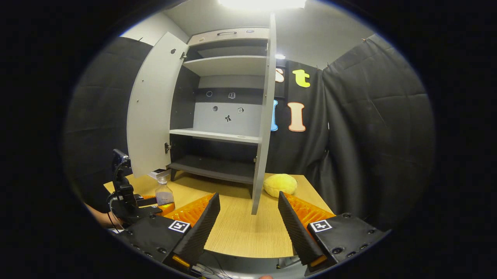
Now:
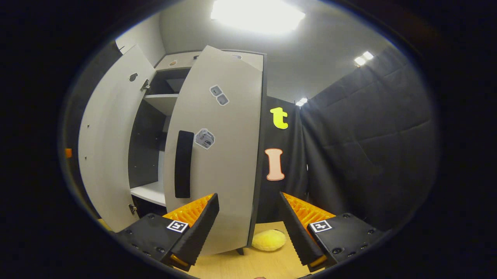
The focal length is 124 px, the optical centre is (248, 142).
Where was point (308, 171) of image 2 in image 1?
[328, 125]
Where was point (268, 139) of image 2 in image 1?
[291, 94]
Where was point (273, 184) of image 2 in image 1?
[294, 134]
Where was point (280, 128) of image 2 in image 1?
[302, 86]
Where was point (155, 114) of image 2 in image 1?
[191, 75]
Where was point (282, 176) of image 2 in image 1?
[303, 128]
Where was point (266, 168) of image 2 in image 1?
[288, 120]
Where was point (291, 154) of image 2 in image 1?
[313, 109]
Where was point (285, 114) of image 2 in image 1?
[307, 75]
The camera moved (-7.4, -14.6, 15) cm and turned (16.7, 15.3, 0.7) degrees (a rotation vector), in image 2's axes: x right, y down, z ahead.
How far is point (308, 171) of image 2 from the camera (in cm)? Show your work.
In image 1: (328, 125)
Lens distortion: too large to triangulate
Depth ~ 100.9 cm
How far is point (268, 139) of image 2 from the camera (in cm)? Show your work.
In image 1: (291, 94)
Lens distortion: too large to triangulate
Depth ~ 103.7 cm
